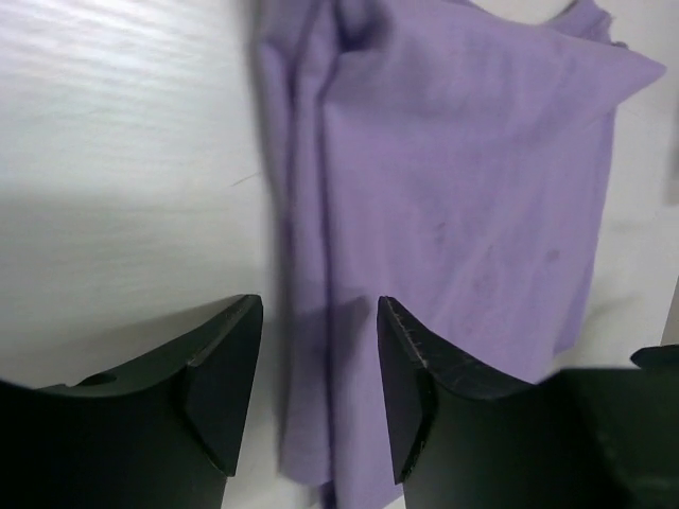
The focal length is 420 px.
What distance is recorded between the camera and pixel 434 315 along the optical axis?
0.673ft

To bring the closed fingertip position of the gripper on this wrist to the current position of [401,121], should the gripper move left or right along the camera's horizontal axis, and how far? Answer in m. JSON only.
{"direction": "right", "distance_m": 0.032}

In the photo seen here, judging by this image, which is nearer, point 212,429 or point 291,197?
point 212,429

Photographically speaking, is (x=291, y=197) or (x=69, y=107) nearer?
(x=69, y=107)

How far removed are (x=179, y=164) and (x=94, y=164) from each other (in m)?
0.02

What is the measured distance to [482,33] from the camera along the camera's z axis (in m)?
0.16

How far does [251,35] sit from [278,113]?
25 millimetres

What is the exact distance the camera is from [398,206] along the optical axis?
171 millimetres

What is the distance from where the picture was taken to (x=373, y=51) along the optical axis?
13.2 centimetres

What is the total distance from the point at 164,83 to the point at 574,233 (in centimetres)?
27.9

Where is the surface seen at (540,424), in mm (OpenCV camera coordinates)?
(20, 16, 39)

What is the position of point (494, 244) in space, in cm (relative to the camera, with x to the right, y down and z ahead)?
(8.9, -0.8, 22.7)

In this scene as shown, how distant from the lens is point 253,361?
140 millimetres

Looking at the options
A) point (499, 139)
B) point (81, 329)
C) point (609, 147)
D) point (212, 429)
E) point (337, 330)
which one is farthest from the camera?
point (609, 147)

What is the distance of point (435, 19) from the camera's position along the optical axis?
139 millimetres

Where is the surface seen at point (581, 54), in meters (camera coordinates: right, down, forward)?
(0.126, -0.102, 0.206)

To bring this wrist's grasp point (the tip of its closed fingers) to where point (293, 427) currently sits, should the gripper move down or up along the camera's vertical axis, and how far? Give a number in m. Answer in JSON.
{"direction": "down", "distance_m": 0.053}

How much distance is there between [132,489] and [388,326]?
0.07 meters

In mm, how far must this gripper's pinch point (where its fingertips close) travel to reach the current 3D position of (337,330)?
19

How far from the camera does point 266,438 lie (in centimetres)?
16.8

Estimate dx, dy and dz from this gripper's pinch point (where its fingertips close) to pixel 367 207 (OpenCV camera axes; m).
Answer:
(0.019, -0.036, 0.008)

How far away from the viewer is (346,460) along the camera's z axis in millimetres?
179

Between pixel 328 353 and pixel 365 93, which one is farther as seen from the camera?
pixel 328 353

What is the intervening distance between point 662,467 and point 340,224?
0.12 metres

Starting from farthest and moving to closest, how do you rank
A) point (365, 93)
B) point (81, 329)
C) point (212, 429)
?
point (365, 93)
point (81, 329)
point (212, 429)

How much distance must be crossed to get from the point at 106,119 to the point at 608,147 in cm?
31.9

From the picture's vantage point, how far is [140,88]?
0.11 metres
